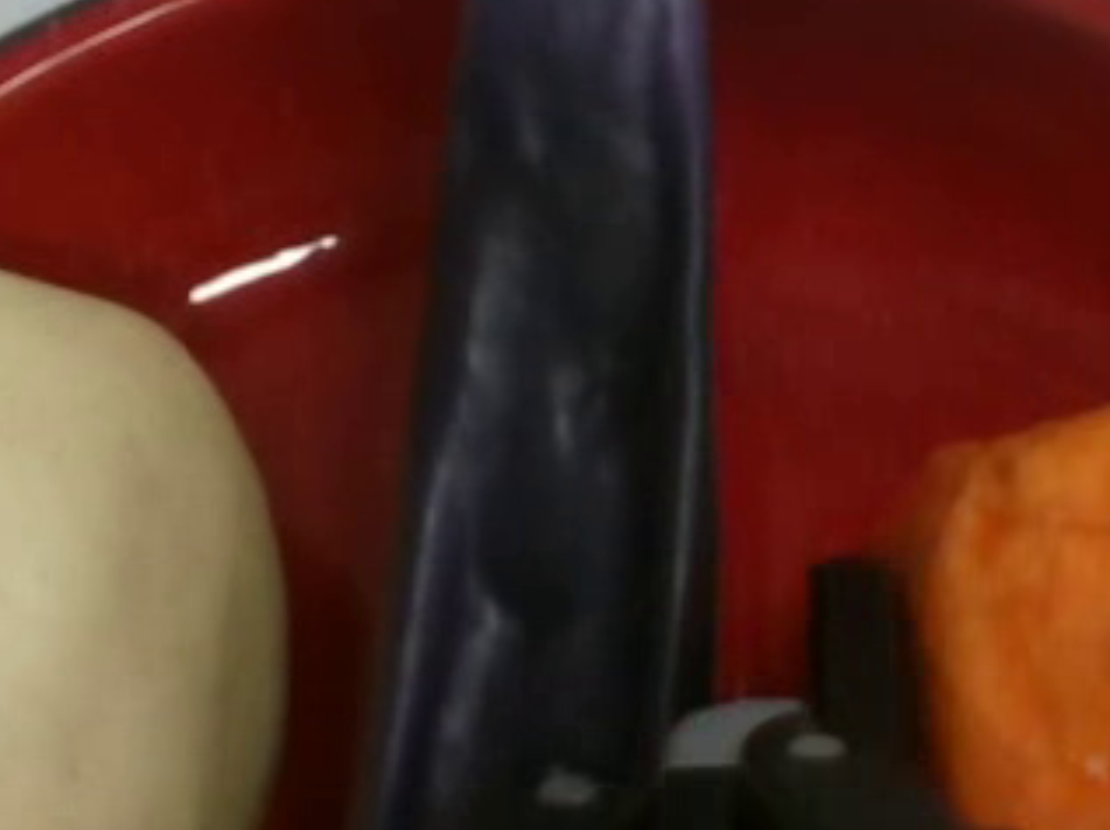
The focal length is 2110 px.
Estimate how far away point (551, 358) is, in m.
0.208
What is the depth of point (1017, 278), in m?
0.255
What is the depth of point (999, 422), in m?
0.252
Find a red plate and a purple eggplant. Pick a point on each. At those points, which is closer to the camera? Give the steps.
Red plate: at (1020, 197), depth ~ 25.3 cm
Purple eggplant: at (551, 583), depth ~ 20.1 cm
Comparison: 20.1 < 25.3
Closer to the camera: purple eggplant
